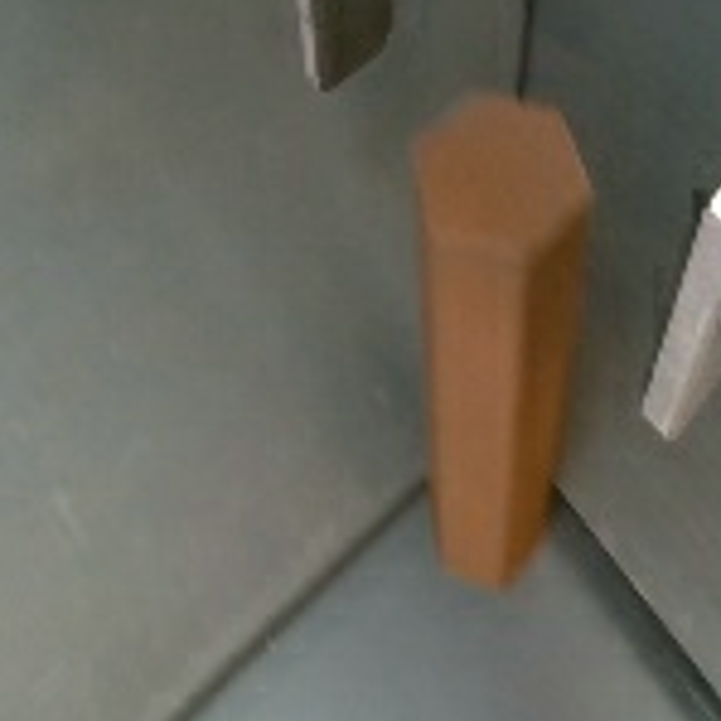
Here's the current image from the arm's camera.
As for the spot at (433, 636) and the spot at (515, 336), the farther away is the spot at (433, 636).
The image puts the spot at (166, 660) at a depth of 189 millimetres.
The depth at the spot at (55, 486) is 177 millimetres.
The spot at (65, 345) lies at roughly 176 millimetres from the camera.
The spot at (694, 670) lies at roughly 188 millimetres from the camera.
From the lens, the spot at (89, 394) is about 179 millimetres away.
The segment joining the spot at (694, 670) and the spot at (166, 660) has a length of 132 millimetres.
